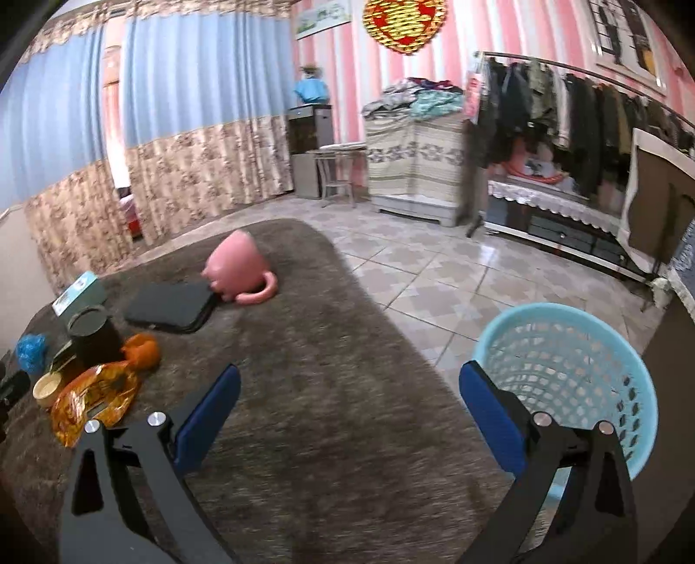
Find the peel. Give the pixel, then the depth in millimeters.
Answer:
(141, 352), 210 millimeters

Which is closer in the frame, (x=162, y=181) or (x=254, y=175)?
(x=162, y=181)

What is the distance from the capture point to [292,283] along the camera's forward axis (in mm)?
334

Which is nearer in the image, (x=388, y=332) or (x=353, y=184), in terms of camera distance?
(x=388, y=332)

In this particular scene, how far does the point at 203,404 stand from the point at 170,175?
8.518 ft

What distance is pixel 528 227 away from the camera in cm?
152.0

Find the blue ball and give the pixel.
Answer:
[29, 349]

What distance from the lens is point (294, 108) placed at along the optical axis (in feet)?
7.646

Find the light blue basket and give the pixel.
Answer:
(578, 369)

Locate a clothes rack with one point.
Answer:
(565, 121)

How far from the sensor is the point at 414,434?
163mm

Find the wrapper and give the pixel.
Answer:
(94, 397)

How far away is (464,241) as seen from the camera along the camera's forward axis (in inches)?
64.42

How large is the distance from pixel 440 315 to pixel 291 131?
2518 mm

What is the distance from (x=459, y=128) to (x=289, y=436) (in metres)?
1.873

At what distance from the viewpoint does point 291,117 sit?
239.6 cm

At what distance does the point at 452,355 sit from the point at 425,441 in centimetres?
77.3

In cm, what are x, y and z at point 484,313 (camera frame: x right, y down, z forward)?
(57.0, 12.4, 102.3)

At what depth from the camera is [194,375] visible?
0.715ft

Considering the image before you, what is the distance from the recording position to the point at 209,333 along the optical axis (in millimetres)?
267

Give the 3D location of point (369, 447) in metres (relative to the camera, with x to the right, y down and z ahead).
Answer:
(0.014, 0.112, 0.158)

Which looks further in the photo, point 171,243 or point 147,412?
point 171,243
